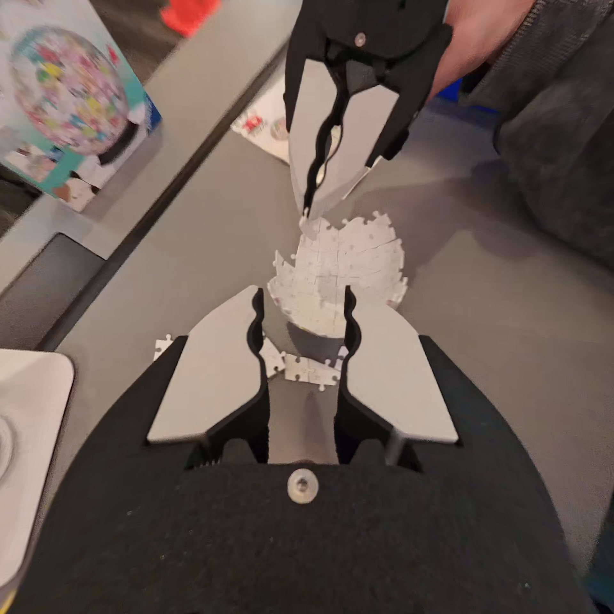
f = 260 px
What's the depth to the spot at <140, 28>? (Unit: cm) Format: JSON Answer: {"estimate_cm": 150.3}
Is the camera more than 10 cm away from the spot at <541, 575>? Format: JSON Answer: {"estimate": false}
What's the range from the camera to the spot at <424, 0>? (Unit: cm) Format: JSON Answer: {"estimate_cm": 12.9}
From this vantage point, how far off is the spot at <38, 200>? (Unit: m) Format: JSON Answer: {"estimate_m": 0.371}
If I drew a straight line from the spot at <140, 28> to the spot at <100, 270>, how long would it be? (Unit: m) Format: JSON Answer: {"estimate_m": 2.082}
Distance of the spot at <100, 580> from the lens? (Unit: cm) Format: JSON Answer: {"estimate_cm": 3.9}
